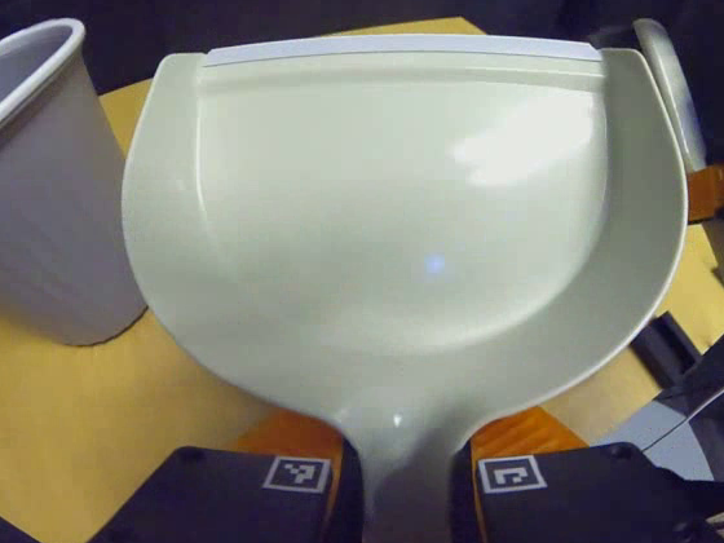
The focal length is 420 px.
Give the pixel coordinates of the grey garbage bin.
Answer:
(3, 198)

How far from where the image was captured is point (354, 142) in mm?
132

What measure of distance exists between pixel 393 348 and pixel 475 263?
42mm

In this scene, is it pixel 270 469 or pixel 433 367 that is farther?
pixel 433 367

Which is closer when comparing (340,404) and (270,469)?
(270,469)

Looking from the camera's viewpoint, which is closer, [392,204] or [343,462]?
[343,462]

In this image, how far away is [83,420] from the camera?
19.7cm

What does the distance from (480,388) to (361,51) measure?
0.128 meters

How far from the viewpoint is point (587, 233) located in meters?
0.129

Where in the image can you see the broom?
[675,95]

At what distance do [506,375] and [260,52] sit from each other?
0.146 metres

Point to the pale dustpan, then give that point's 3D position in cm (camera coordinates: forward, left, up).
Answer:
(404, 198), at (13.4, -1.4, 2.7)

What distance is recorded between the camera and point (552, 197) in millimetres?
131

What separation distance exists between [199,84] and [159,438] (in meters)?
0.205

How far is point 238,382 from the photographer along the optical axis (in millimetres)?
109

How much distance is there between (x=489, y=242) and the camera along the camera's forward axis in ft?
0.439

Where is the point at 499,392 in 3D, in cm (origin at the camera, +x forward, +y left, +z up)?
(10.6, -3.7, -3.9)

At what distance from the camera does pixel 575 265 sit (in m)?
0.130

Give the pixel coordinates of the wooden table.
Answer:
(3, 418)

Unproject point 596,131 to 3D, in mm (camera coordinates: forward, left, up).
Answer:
(126, -86, 57)

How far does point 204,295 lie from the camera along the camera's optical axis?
0.407 feet
